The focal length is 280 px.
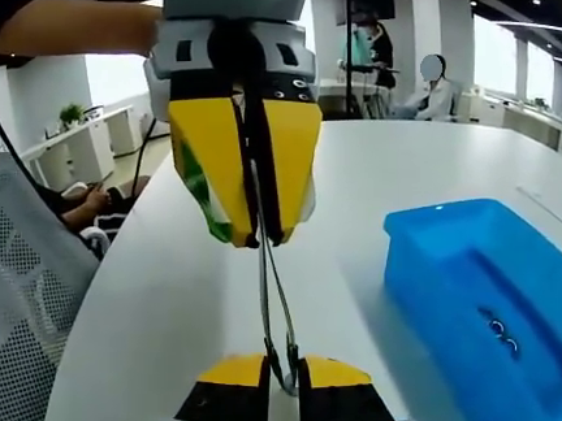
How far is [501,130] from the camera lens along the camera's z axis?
2.374ft

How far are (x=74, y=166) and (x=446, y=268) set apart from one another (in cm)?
370.7

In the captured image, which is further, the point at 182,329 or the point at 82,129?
the point at 82,129

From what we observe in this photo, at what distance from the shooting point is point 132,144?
358.6 cm

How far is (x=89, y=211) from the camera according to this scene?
69.2 cm

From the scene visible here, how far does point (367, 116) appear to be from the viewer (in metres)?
2.211

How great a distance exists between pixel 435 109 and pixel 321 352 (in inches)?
90.70

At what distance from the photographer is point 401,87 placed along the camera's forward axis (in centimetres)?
390.6

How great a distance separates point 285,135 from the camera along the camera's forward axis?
0.093 metres

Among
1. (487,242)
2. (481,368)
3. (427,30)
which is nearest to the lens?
(481,368)

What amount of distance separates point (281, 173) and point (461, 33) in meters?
4.817

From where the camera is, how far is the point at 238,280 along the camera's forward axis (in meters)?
0.205

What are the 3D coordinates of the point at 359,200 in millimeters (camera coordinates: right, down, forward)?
(89, -12, 302)

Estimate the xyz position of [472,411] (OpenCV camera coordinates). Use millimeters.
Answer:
(97, 99, 84)

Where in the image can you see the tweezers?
(269, 278)

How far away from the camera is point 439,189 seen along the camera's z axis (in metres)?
0.323

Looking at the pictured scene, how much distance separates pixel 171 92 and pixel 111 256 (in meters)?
0.219

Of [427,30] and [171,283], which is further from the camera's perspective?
[427,30]
